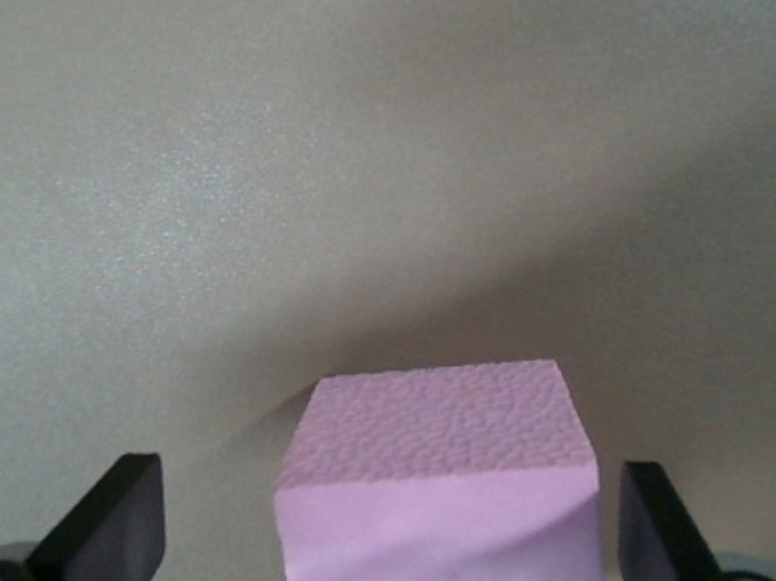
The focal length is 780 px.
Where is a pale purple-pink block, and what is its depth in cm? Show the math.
Position in the image: (438, 509)
Edge pixels: (281, 539), (595, 517)
Size in the image = sqrt((595 - 281)**2 + (539 - 517)**2) = 315 px
Actual size ~ 5.5 cm
Depth = focal length * actual size / size in the image = 780 * 5.5 / 315 = 13.6 cm
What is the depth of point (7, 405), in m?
0.19
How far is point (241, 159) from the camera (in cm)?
18.9
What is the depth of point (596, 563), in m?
0.14
